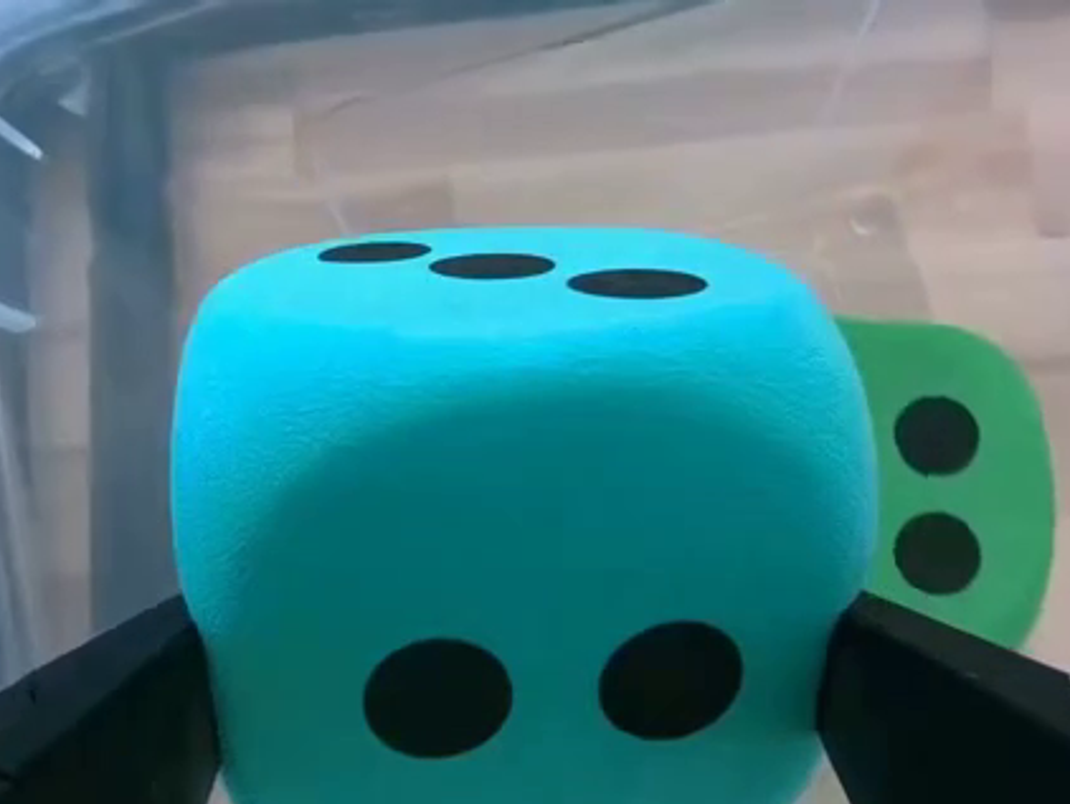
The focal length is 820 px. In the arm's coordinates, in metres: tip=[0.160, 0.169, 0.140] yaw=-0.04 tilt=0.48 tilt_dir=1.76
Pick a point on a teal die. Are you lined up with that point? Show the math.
Teal die: pixel (518, 559)
Where the gripper would land: (524, 606)
Offset right in the picture: about 0.001 m
Offset up in the picture: about 0.006 m
Picture right, in the arm's axes = (cos(yaw), sin(yaw)) = (cos(-0.04), sin(-0.04)) = (0.999, -0.040)
Picture up, in the arm's axes = (-sin(yaw), cos(yaw)) = (0.040, 0.999)
Move = offset right * picture right + offset up * picture up = 0.001 * (0.999, -0.040) + 0.006 * (0.040, 0.999) = (0.001, 0.006) m
Goal = tip + move = (0.160, 0.169) + (0.001, 0.006) = (0.161, 0.175) m
Distance to move = sqrt(0.001^2 + 0.006^2) = 0.006 m
Lined up (within 0.02 m)? 0.006 < 0.02, so yes
